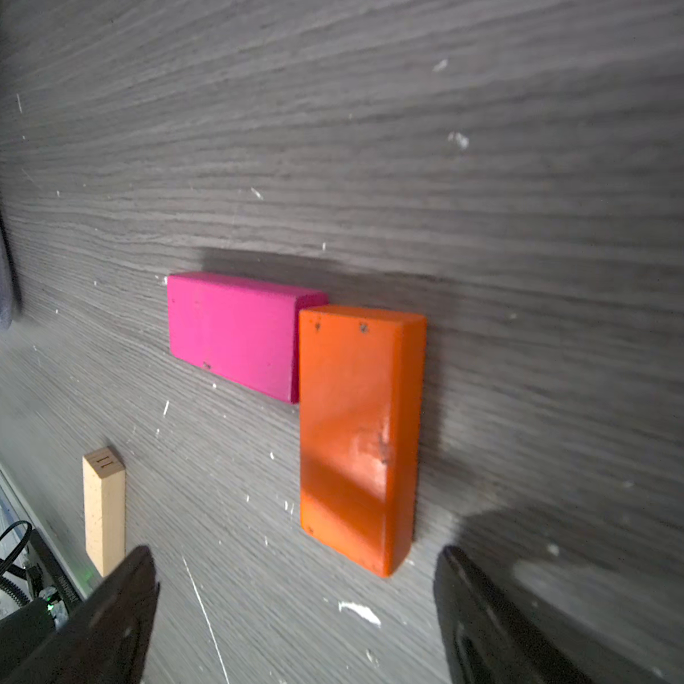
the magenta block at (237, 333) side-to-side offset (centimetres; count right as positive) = -2.0
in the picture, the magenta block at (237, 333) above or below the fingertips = above
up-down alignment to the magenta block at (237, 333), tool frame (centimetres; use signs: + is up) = 3.9
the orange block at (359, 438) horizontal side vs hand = right
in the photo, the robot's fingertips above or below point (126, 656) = above
